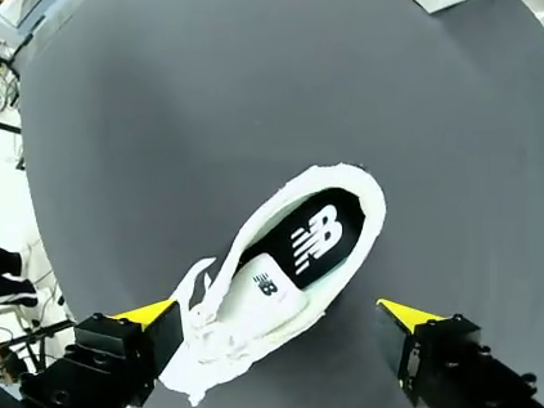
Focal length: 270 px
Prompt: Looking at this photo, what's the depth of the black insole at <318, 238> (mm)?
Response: 212 mm.

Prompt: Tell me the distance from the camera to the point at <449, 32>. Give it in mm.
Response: About 251 mm from the camera.

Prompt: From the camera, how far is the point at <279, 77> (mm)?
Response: Depth: 279 mm.

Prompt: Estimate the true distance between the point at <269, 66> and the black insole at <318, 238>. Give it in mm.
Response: It's about 202 mm.

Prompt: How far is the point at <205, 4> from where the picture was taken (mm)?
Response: Its depth is about 302 mm.

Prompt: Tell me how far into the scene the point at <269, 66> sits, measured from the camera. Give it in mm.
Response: I'd estimate 282 mm.

